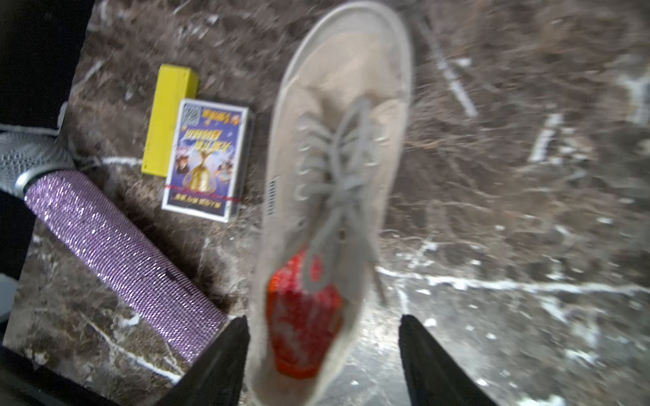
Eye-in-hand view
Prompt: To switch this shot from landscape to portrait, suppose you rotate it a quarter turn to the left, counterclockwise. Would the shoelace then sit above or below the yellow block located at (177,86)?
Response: above

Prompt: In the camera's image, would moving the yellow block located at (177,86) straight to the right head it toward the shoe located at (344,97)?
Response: yes

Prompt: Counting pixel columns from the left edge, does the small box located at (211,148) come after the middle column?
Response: no

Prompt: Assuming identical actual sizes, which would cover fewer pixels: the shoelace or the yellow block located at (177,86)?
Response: the yellow block

